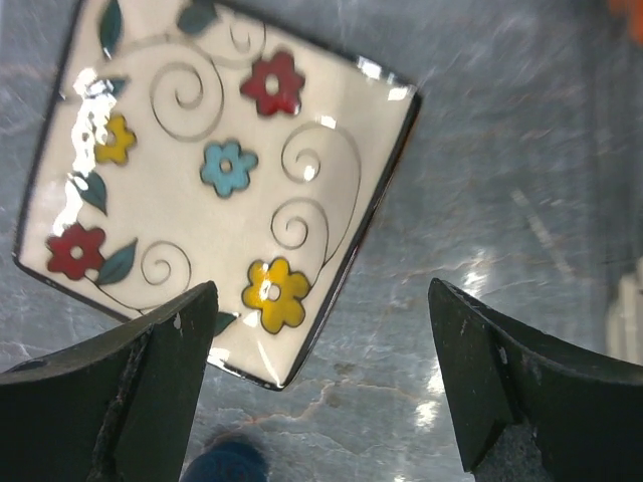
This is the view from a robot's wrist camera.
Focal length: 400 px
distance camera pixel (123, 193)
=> 10.1 in
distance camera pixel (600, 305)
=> 9.6 in
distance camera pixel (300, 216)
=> 9.7 in
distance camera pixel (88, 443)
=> 2.7 in
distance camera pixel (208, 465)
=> 10.3 in
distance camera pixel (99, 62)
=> 9.4 in
